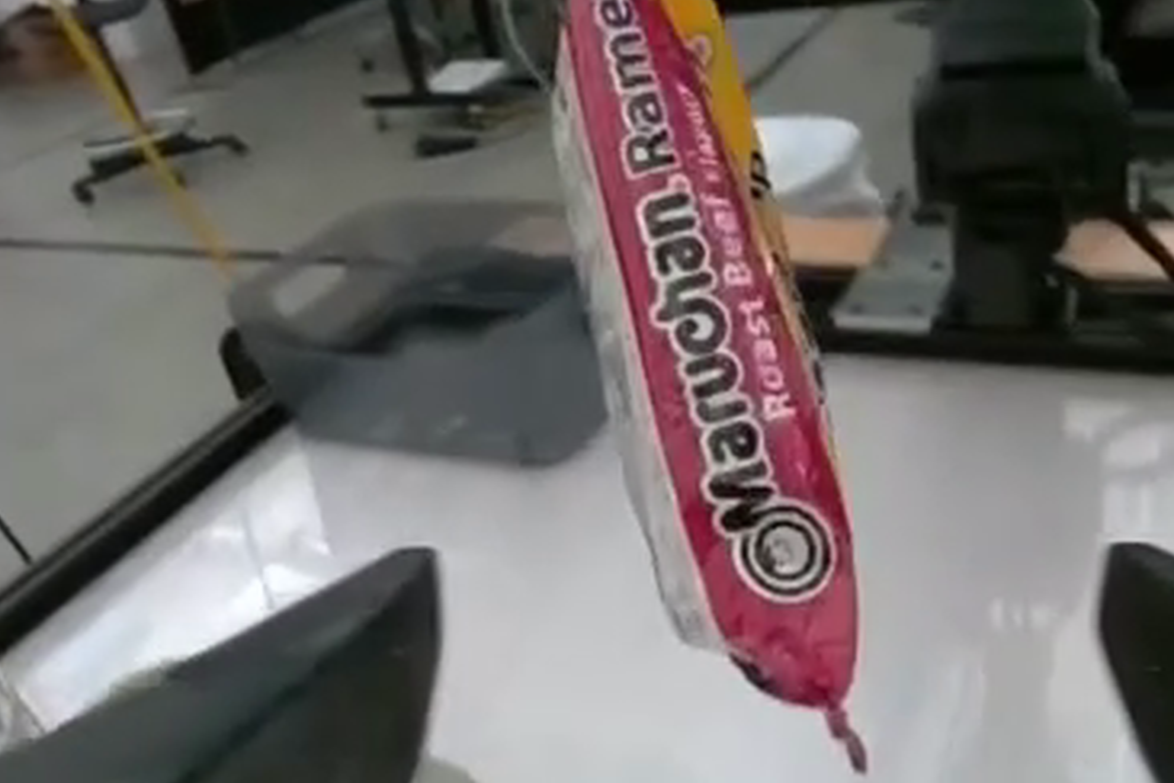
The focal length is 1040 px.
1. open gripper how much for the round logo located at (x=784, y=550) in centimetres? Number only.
1.1
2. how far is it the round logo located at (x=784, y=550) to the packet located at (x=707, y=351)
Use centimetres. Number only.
2.9
